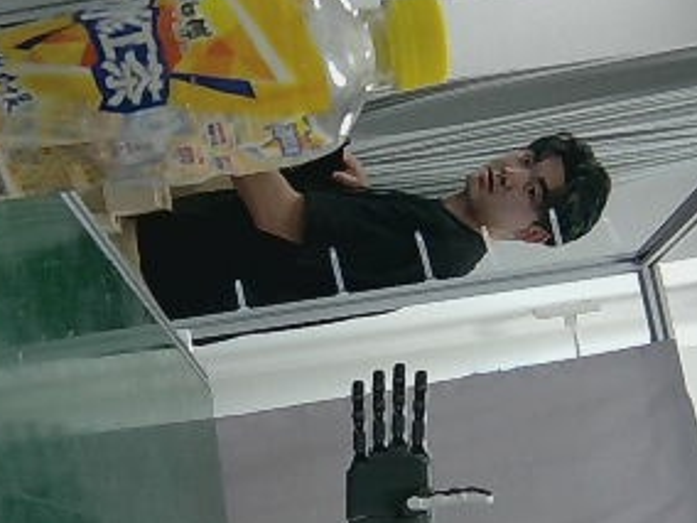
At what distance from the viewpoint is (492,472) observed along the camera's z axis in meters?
1.847

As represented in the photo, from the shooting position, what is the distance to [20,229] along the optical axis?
0.658m

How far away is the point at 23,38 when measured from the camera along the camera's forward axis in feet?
1.175

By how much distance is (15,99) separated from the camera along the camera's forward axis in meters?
0.352

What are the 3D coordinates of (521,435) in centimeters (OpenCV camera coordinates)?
(27.9, 28.4, 186.0)

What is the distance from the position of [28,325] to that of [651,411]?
1.402 metres

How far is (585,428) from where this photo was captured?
73.13 inches

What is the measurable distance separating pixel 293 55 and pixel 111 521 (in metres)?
0.545

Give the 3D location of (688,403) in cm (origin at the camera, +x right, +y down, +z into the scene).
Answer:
(54.3, 23.0, 186.8)

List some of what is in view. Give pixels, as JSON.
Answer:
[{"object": "person", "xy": [361, 219]}]

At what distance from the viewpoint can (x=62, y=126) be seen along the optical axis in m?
0.354

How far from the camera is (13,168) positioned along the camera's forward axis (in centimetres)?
36.1

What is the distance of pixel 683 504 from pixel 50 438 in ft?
4.527

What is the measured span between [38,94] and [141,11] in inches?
1.64

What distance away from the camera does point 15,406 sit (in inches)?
23.33
